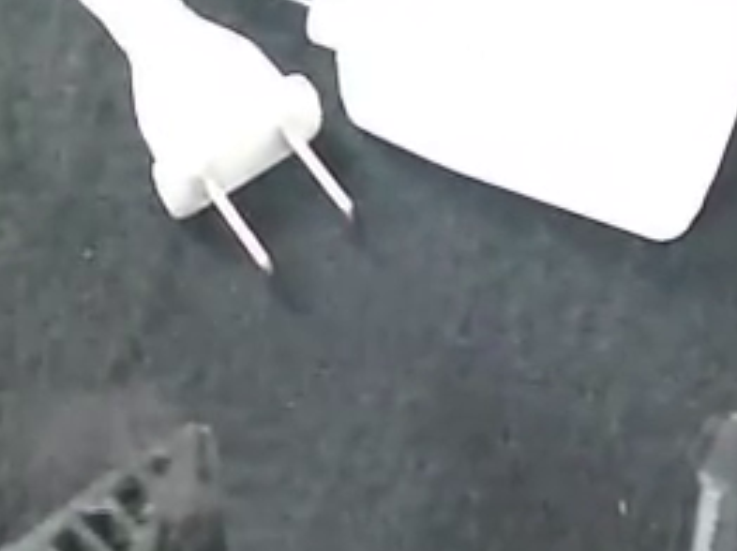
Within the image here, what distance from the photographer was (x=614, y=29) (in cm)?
16.2

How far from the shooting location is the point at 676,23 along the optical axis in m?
0.161

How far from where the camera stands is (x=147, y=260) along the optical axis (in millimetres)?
175

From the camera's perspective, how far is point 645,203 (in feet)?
0.542

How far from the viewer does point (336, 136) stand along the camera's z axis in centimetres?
17.9

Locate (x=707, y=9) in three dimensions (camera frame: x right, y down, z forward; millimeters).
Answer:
(42, -33, 161)

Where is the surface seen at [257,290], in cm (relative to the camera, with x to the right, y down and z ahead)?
(-1.5, 0.2, 17.3)

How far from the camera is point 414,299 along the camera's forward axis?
171 millimetres

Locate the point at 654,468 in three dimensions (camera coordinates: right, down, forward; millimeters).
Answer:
(36, 25, 164)

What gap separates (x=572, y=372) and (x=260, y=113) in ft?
0.176

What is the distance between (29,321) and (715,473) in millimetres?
95

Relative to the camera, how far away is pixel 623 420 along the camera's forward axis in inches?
6.52

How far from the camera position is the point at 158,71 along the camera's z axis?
173 millimetres

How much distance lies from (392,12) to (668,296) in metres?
0.052

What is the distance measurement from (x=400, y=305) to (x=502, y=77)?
3.3cm

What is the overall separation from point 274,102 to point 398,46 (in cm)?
1.8

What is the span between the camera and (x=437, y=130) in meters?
0.169
